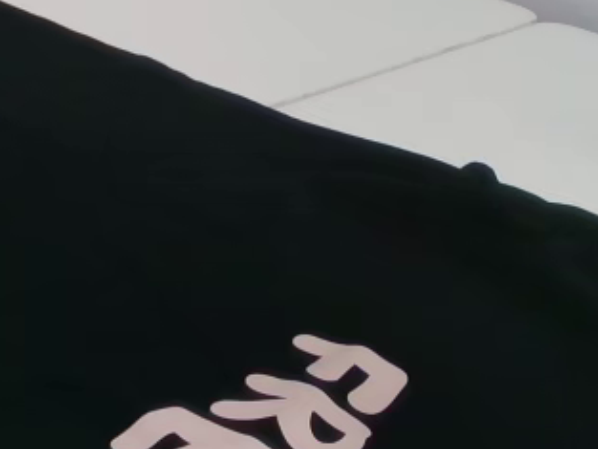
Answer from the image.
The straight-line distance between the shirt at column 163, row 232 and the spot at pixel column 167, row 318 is 7 centimeters.
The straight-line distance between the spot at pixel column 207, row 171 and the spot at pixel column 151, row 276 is 11 centimeters.
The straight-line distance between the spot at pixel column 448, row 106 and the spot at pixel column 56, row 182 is 28 centimeters.
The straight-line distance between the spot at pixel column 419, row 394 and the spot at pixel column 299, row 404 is 5 centimeters.
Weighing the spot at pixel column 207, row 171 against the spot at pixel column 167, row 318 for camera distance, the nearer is the spot at pixel column 167, row 318.
